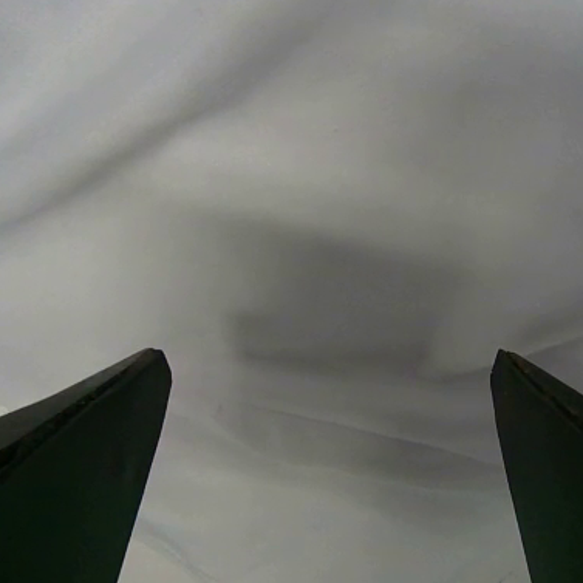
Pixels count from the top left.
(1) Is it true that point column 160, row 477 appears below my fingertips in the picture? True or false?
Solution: true
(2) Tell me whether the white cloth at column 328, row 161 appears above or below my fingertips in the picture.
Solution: above
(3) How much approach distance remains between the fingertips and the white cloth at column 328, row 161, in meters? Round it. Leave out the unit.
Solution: 0.04
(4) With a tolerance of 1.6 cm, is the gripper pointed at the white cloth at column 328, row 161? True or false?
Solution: false
